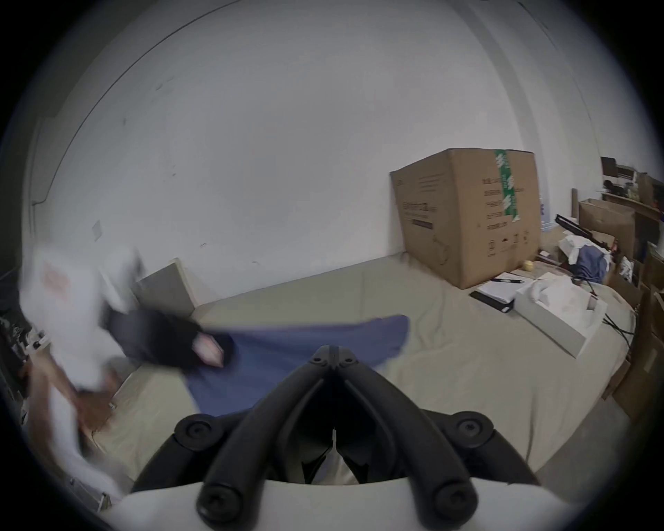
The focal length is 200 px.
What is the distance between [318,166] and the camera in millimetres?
1026

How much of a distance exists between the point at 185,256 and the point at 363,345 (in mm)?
1292

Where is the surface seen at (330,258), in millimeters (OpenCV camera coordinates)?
(-10, -44, 1184)

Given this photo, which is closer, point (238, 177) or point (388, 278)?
point (388, 278)

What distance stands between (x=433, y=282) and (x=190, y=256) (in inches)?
56.53

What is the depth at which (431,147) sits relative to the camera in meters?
1.003

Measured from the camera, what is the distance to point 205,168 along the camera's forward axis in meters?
0.968

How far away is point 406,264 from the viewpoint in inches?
38.13

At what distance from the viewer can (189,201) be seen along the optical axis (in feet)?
3.341

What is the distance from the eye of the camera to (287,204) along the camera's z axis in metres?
1.078

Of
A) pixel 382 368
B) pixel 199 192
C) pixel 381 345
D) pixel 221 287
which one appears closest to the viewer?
pixel 382 368

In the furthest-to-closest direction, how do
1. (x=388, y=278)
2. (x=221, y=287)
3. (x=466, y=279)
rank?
(x=221, y=287) > (x=388, y=278) > (x=466, y=279)

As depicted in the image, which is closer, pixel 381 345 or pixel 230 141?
pixel 381 345

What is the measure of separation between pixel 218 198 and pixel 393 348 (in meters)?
1.203

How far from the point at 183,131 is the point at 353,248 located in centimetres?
141.2

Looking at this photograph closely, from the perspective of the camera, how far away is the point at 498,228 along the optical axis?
0.545 meters

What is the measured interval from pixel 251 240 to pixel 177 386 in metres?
0.884

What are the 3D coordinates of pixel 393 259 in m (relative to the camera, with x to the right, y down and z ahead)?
(0.353, -0.040, 1.099)

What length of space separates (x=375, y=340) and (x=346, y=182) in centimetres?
87.8

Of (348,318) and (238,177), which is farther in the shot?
(238,177)

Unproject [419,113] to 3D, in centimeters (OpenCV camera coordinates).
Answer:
(55.9, -96.7, 92.4)

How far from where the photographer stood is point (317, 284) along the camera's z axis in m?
1.016

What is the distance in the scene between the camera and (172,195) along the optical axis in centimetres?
99.1
